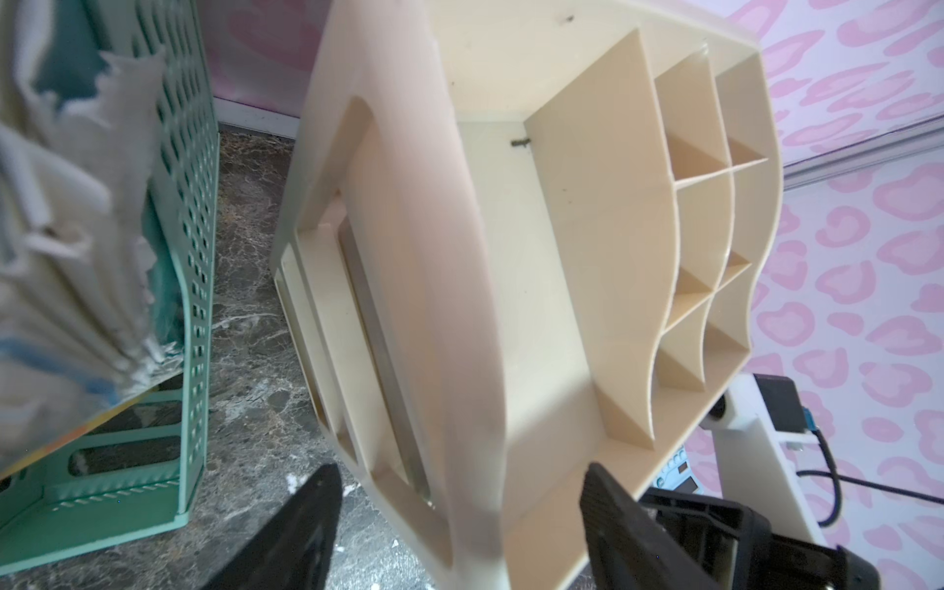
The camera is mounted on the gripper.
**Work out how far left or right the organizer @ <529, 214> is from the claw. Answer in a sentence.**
Measured left/right from the fingertips, the organizer @ <529, 214> sits 3.0 centimetres right.

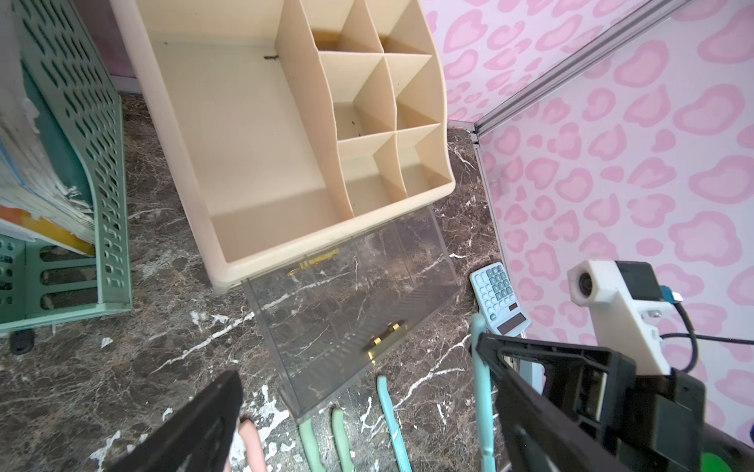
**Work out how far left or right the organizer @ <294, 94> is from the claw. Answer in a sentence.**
Measured left/right from the fingertips, the organizer @ <294, 94> sits 5.6 centimetres left.

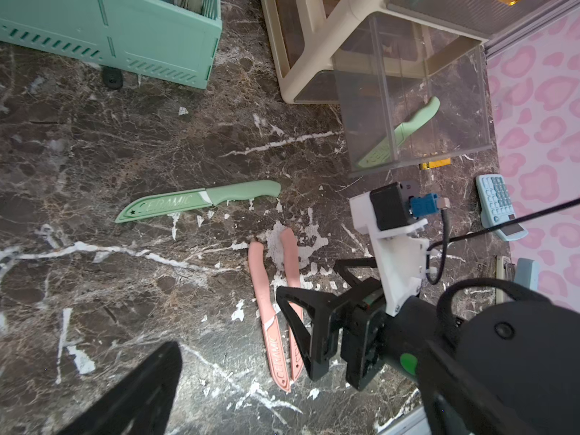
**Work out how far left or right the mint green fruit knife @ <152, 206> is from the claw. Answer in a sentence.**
Measured left/right from the fingertips, the mint green fruit knife @ <152, 206> sits 14.1 centimetres left.

